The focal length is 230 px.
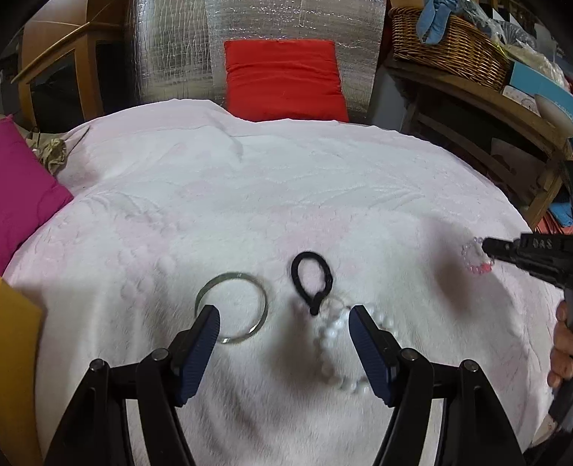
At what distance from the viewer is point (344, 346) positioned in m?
0.14

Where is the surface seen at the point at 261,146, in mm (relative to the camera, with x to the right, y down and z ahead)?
(-44, -156, 389)

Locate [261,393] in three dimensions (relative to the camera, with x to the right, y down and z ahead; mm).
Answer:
(-16, 102, 119)

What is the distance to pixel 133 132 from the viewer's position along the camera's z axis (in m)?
0.38

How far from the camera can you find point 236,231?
219 mm

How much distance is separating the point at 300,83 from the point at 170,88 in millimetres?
524

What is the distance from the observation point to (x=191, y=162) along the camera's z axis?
0.34m

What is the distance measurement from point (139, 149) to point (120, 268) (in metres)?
0.32

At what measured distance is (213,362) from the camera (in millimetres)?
133

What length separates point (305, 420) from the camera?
0.11 metres

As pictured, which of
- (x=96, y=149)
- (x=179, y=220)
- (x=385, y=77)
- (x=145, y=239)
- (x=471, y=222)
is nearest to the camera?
(x=145, y=239)

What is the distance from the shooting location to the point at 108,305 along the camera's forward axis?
0.488 feet

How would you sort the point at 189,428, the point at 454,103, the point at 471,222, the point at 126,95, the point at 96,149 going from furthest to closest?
the point at 454,103, the point at 126,95, the point at 96,149, the point at 471,222, the point at 189,428

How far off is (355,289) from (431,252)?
10.8 centimetres

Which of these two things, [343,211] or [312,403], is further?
[343,211]

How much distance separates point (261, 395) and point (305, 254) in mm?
119

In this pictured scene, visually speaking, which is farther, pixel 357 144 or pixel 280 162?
pixel 357 144

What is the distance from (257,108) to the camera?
0.62 metres

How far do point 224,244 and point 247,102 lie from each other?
0.58 m

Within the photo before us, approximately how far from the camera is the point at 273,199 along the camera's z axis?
260mm

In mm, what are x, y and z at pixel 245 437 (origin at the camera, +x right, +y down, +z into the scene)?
(-24, 122, 95)

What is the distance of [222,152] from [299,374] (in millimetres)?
342
